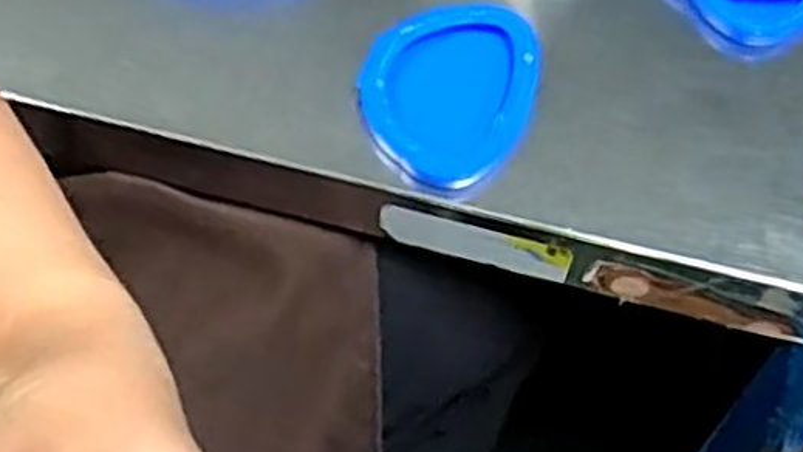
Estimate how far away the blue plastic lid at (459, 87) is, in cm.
42.8
